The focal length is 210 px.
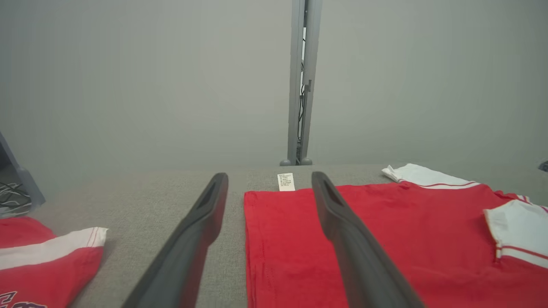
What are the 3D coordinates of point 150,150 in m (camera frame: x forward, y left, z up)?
(0.685, 0.411, 0.038)

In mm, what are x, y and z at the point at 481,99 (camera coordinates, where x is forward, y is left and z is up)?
(664, -680, 209)

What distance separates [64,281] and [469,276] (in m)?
0.39

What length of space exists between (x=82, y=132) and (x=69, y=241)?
59.8 cm

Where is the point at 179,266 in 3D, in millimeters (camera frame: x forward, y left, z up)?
(61, 28, -31)

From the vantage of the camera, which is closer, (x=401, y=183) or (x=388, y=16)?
(x=401, y=183)

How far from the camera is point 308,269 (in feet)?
0.68

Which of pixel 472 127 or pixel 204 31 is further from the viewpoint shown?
pixel 472 127

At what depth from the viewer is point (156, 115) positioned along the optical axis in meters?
0.63

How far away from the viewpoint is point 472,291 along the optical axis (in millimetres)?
185

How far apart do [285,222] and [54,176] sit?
90.3 cm

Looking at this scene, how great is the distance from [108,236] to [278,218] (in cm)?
21.8

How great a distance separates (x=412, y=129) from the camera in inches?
27.84

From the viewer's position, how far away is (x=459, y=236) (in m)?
0.24

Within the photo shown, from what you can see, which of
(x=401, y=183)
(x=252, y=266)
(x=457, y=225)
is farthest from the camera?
(x=401, y=183)

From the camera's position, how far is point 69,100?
593 mm

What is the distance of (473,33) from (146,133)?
3.356 feet

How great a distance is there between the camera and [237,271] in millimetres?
217

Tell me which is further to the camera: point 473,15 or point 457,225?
point 473,15

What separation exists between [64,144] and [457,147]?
53.25 inches

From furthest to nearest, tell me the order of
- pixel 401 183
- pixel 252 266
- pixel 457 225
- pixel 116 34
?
pixel 116 34 > pixel 401 183 > pixel 457 225 > pixel 252 266

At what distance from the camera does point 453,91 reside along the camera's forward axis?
0.65 meters

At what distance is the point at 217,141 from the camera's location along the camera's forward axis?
0.69 metres
